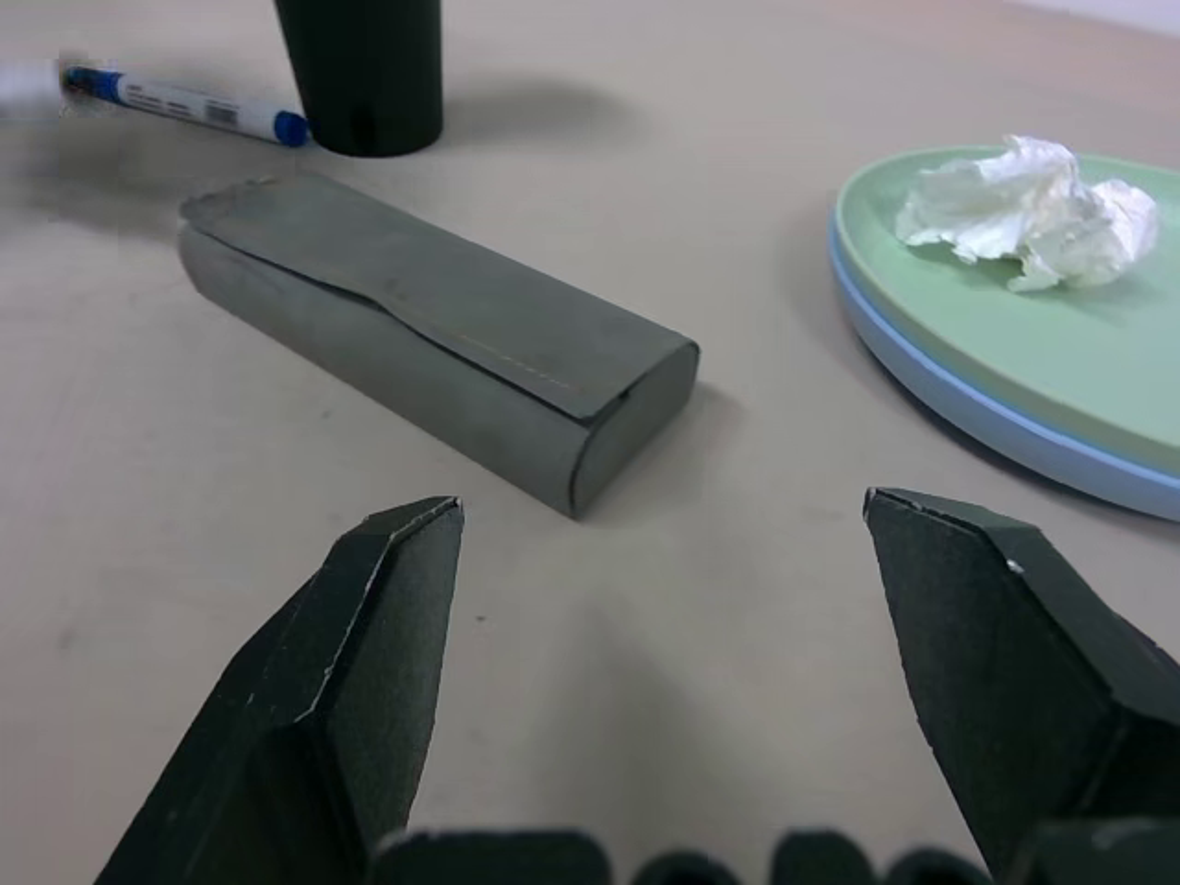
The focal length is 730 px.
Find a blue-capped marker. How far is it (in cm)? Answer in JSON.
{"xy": [264, 120], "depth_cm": 29.8}
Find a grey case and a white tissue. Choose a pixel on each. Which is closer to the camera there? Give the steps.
Grey case: at (546, 382), depth ≈ 16.4 cm
White tissue: at (1022, 203), depth ≈ 22.5 cm
Compare the depths: 16.4 < 22.5
Closer to the camera: grey case
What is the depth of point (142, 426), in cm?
19.1
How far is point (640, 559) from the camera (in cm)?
16.9
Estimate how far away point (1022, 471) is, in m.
0.195
